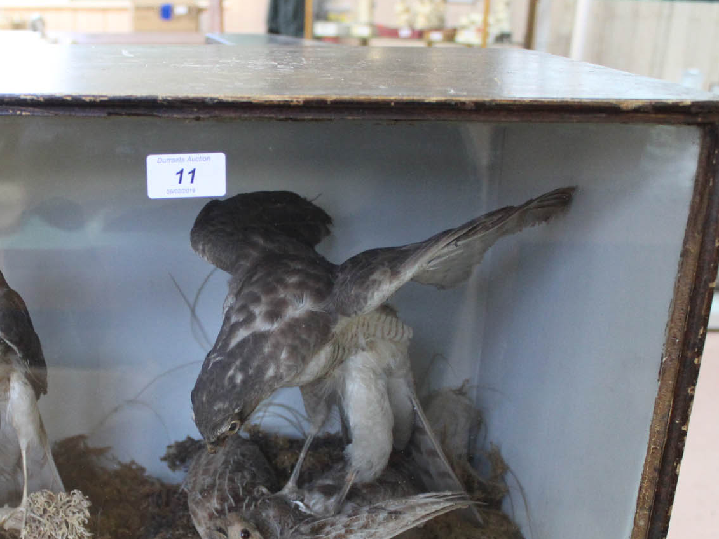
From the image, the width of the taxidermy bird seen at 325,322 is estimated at 35.8 cm.
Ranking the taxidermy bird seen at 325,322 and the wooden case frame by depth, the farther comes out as the taxidermy bird.
